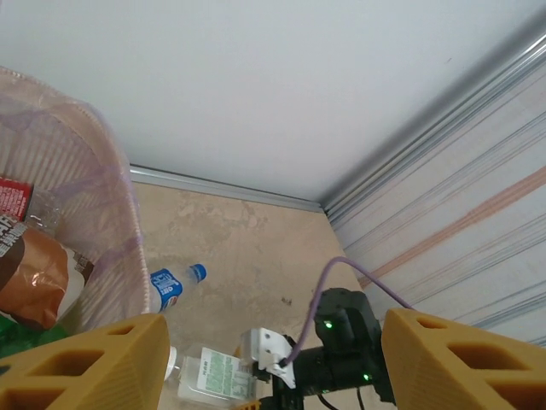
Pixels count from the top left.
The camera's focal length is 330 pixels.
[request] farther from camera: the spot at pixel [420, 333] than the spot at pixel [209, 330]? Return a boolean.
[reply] false
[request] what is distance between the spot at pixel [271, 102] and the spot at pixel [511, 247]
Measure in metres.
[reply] 0.647
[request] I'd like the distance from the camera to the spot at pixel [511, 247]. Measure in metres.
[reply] 0.767
